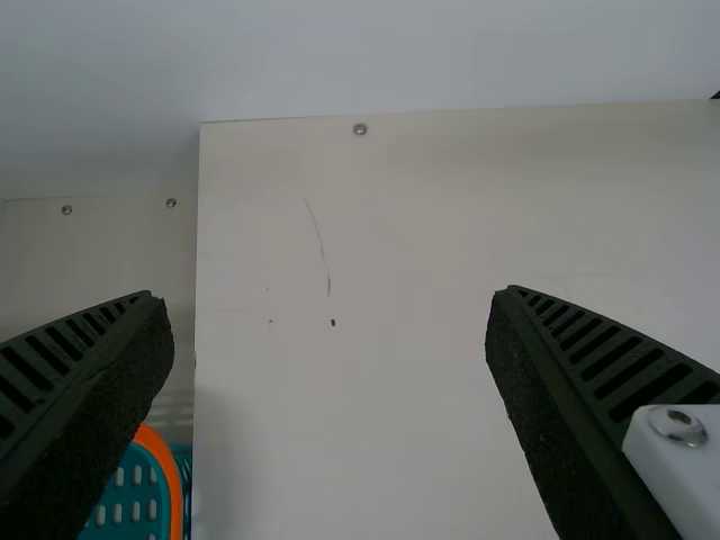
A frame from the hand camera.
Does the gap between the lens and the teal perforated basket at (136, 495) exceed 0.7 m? No.
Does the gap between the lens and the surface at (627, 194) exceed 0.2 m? Yes.
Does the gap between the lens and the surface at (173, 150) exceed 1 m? No.
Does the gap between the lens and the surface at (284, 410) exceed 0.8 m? No.
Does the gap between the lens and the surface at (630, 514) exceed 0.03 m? Yes.
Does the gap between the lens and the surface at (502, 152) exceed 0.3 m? Yes.
